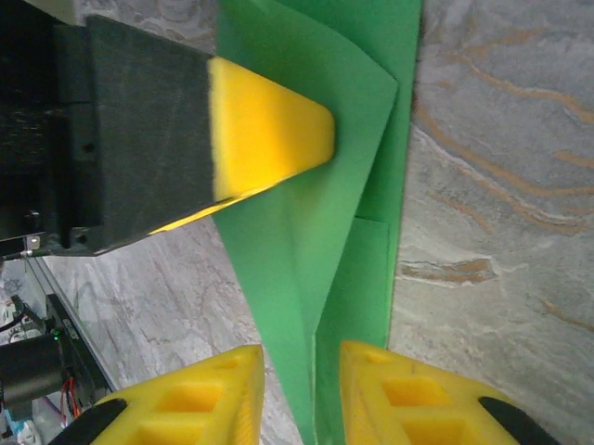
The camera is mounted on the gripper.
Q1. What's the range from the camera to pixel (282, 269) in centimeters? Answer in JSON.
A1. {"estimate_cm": 13.7}

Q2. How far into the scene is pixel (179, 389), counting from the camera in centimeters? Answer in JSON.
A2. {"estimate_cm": 7.1}

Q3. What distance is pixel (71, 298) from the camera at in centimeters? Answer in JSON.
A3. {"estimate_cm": 39.7}

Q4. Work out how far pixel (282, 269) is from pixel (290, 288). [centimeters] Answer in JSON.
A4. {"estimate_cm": 0.8}

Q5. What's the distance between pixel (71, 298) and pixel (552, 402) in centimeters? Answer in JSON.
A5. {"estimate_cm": 44.4}

